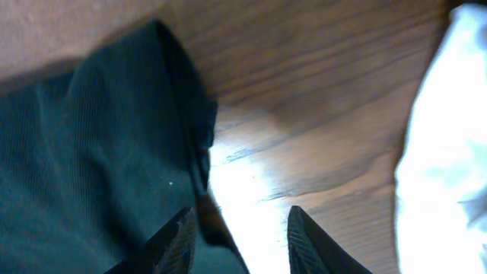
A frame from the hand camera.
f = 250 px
Prompt: Is a right pan the correct fix for the white garment seen at (442, 167) being off-centre?
Response: yes

Prompt: Would the NumPy slice img[:, img.shape[1] // 2:] include the cloth seen at (107, 126)?
Response: no

